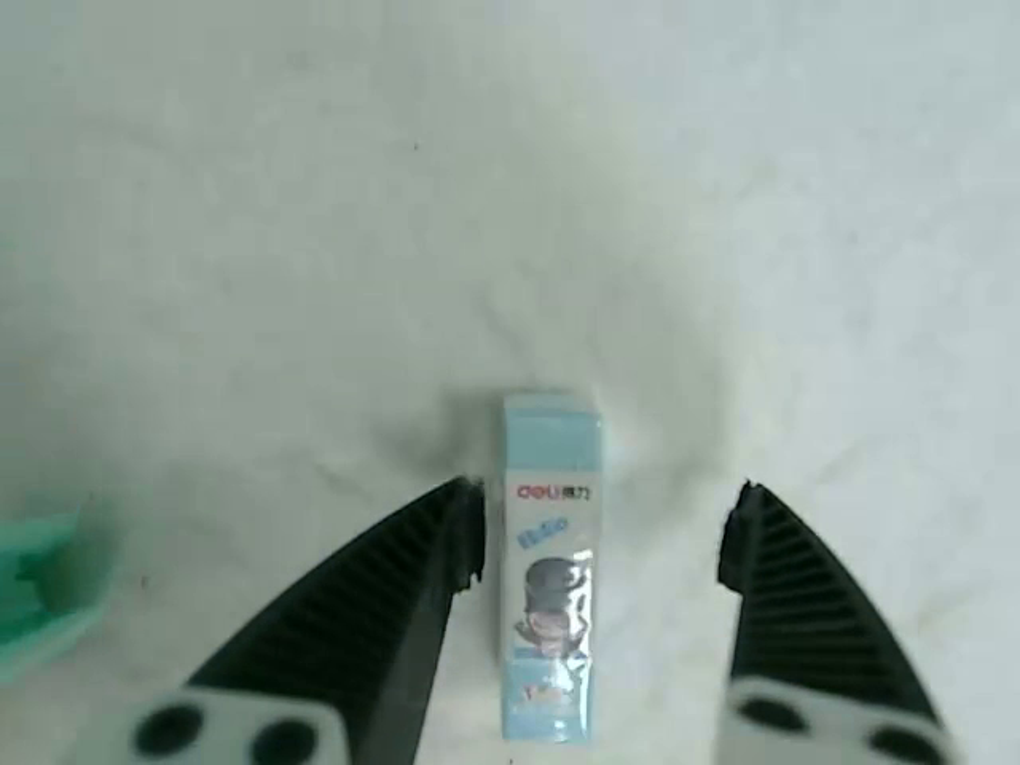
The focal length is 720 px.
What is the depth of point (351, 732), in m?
0.077
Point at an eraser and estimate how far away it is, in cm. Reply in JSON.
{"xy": [553, 431], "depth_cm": 12.9}
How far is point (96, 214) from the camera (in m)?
0.134
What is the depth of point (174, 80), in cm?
13.0
